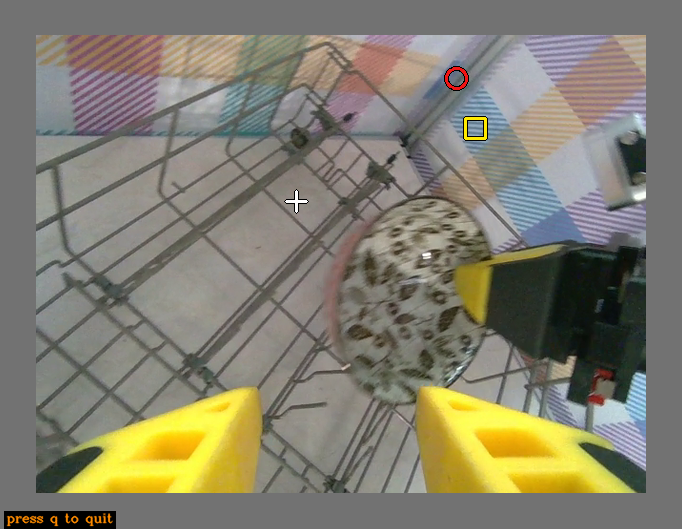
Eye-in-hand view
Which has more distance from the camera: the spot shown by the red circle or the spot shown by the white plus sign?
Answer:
the spot shown by the red circle
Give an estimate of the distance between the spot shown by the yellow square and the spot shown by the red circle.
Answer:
3.8 inches
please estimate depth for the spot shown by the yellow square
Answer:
27.7 inches
